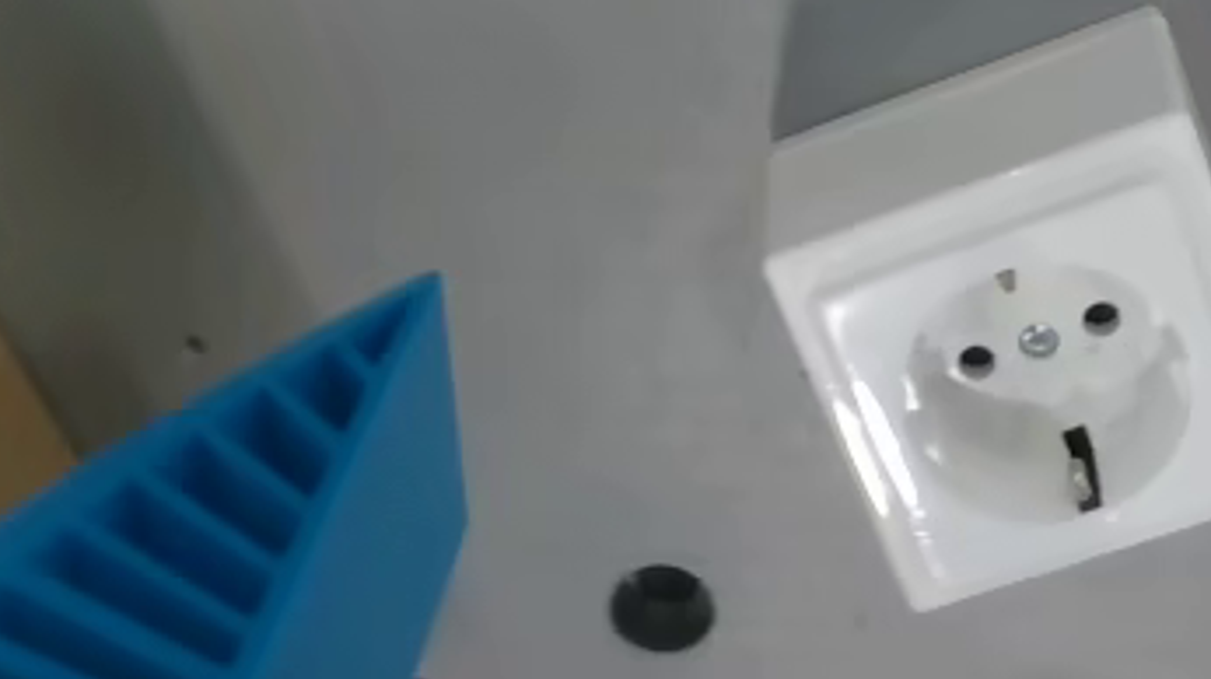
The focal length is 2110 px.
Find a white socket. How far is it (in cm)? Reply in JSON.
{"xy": [1006, 264], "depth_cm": 28.3}
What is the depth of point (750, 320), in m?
0.343
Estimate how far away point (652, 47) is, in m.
0.323
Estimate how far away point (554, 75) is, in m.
0.325
